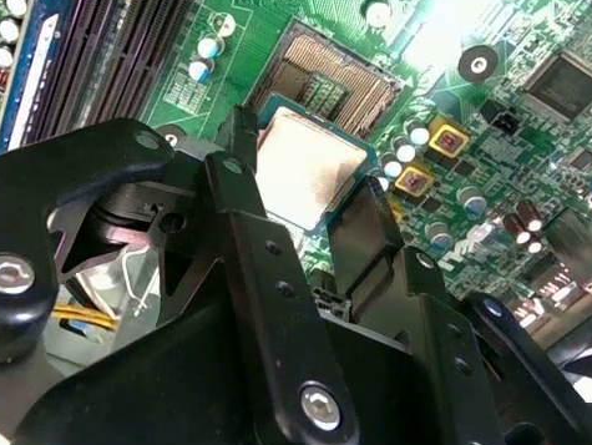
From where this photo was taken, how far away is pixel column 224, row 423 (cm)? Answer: Looks like 6.3cm.
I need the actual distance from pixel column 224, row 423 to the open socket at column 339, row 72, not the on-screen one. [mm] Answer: About 123mm apart.
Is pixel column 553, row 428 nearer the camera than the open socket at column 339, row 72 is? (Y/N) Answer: Y
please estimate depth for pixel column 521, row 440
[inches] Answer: Around 4.1in.
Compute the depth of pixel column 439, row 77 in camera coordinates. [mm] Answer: Maybe 162mm.
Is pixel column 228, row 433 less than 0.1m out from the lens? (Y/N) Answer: Y
